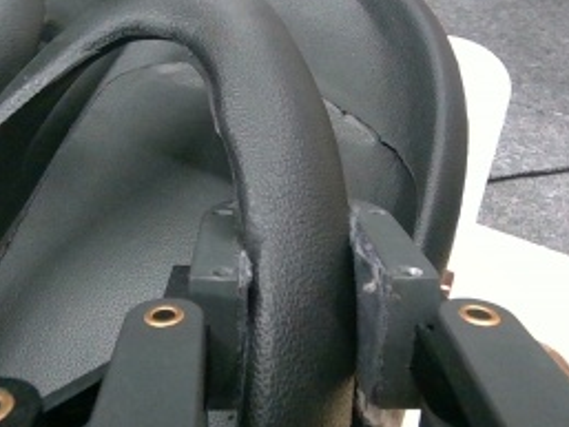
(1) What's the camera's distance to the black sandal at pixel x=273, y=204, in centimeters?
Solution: Approximately 8.8 cm.
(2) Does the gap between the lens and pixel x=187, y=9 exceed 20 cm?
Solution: No
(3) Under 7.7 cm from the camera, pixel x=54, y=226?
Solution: No
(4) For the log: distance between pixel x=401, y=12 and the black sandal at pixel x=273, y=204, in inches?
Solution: It's about 4.5 in.
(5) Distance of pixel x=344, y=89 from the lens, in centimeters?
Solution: I'd say 16.7 cm.
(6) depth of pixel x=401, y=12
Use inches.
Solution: It's about 6.6 in away.
